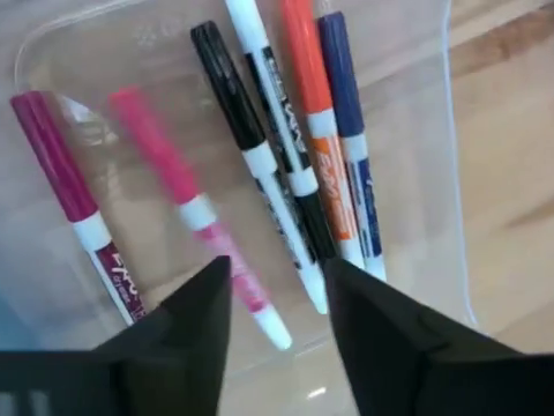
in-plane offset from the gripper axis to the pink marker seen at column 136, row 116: Left: 5.4 centimetres / up: 4.1 centimetres.
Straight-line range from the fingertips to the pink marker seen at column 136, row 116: 8.5 centimetres.
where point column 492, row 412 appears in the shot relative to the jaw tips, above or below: Below.
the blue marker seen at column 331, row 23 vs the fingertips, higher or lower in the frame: Higher.
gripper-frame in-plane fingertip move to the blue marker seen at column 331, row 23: Right: 2.0 centimetres / up: 7.4 centimetres.
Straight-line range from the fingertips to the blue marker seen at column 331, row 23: 9.6 centimetres.
